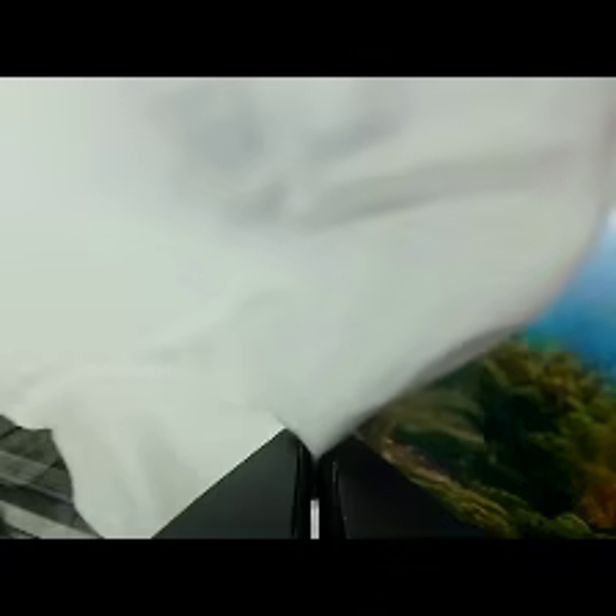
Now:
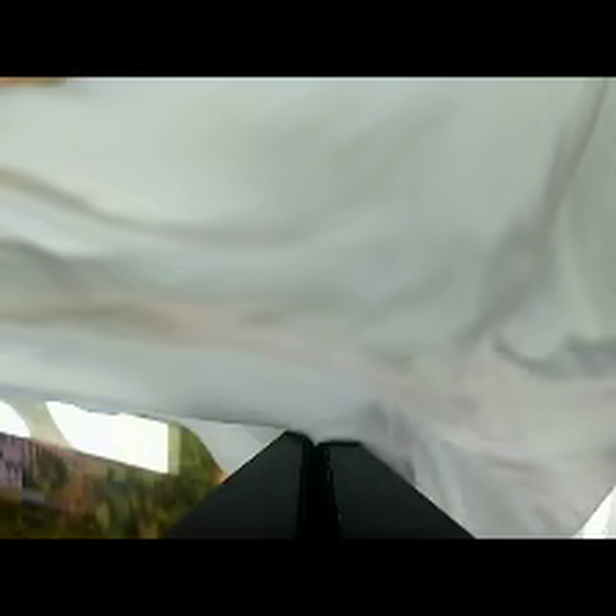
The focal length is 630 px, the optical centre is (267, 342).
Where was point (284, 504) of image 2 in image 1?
on the gripper
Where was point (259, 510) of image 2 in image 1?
on the gripper
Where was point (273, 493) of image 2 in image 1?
on the gripper
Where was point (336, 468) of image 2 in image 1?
on the gripper
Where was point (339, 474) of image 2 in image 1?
on the gripper
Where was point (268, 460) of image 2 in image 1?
on the gripper
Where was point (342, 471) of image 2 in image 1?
on the gripper
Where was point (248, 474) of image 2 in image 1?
on the gripper
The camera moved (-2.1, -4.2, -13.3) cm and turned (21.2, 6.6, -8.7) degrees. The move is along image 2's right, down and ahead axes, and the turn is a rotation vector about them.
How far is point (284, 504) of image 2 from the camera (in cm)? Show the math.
Match in image 1: it moves with the camera, so can't triangulate
Depth ≈ 11.8 cm
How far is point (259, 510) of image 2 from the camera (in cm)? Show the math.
Match in image 1: it moves with the camera, so can't triangulate
Depth ≈ 11.1 cm
